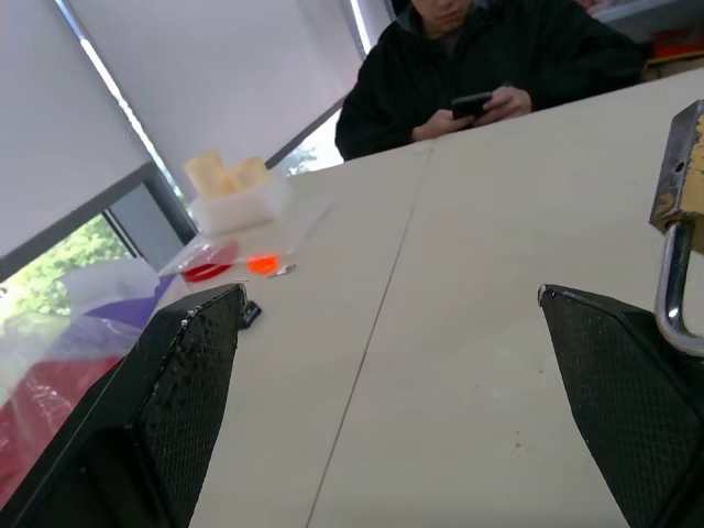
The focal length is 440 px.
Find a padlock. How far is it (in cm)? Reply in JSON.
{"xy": [682, 165], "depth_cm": 7.2}
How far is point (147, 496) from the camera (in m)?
0.061
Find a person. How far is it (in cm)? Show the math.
Position in the image: (495, 55)
Opposite edges: (353, 87), (601, 23)
Span in the image = √((601 − 353)² + (87 − 23)²) = 256 px
True span ≈ 53.1 cm
Distance from the camera = focal length × true span / span in the image = 440 × 53.1 / 256 = 91.3 cm
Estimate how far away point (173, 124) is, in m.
0.934
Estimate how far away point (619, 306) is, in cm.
7.6
